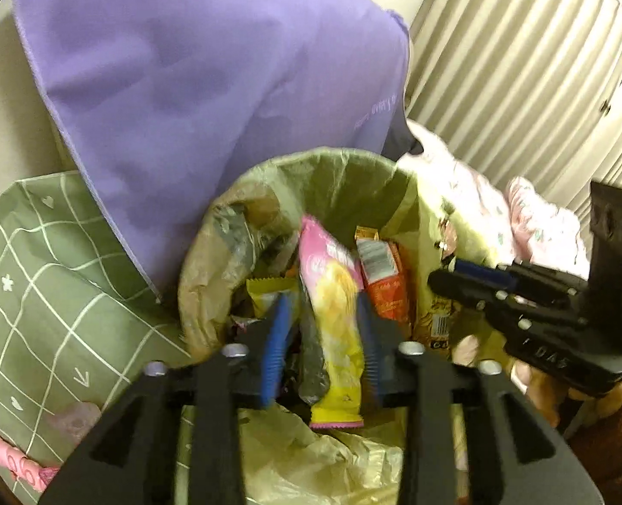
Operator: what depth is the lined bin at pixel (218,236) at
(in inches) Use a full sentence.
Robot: In camera coordinates, the lined bin at pixel (218,236) has a depth of 5.2 inches.
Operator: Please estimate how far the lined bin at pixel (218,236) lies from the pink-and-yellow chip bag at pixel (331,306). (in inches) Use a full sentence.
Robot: A straight line from the lined bin at pixel (218,236) to the pink-and-yellow chip bag at pixel (331,306) would be 2.8 inches long.
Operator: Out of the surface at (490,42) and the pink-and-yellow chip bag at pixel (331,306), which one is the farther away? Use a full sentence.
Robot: Of the surface at (490,42) and the pink-and-yellow chip bag at pixel (331,306), the more remote from the camera is the surface at (490,42).
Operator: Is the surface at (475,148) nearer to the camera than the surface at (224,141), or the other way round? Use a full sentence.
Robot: Between the surface at (224,141) and the surface at (475,148), the lens is nearest to the surface at (224,141).
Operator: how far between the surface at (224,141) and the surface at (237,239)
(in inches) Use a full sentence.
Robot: The 3D distance between the surface at (224,141) and the surface at (237,239) comes to 3.0 inches.
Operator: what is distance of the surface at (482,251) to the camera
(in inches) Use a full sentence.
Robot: Looking through the camera, the surface at (482,251) is about 7.2 inches away.
